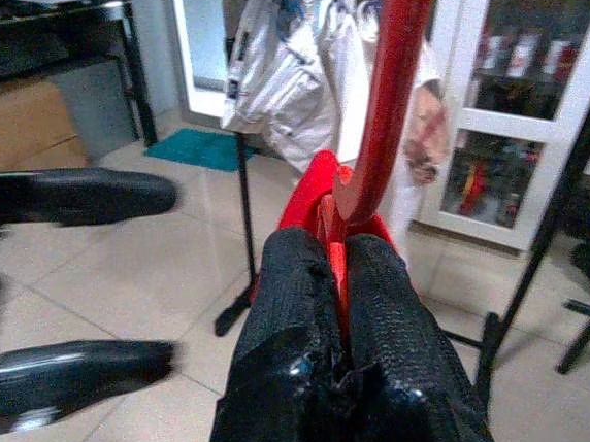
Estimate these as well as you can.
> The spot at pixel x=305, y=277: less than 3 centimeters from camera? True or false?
false
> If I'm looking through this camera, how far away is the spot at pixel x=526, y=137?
Roughly 117.4 centimeters.
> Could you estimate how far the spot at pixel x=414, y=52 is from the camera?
I'd say 5.4 centimeters.
